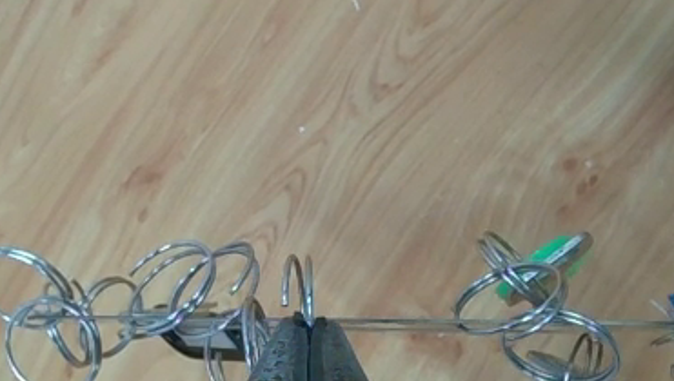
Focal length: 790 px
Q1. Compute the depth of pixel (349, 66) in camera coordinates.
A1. 38 centimetres.

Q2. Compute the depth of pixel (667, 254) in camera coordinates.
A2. 30 centimetres.

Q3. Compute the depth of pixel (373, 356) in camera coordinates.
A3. 35 centimetres.

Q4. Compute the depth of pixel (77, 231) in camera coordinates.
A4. 44 centimetres.

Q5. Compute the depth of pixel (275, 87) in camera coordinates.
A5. 39 centimetres.

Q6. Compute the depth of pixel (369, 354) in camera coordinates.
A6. 35 centimetres.

